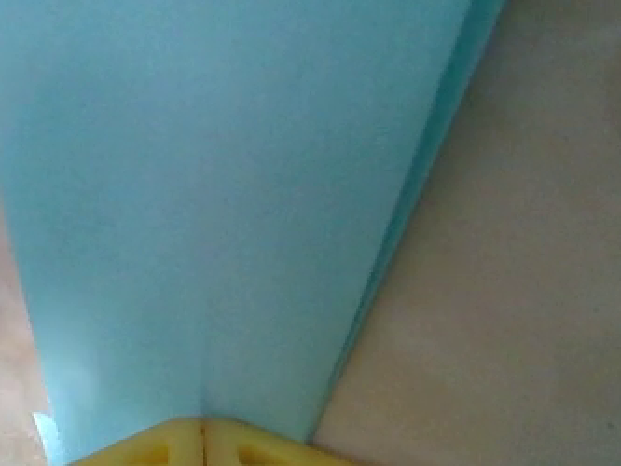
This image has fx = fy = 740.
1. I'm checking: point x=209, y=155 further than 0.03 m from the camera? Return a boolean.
True
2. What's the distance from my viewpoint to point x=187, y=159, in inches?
3.0 in.
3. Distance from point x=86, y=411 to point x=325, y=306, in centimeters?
5.3 cm.
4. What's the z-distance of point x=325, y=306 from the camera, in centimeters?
7.5 cm.
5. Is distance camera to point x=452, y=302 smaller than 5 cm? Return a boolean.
False
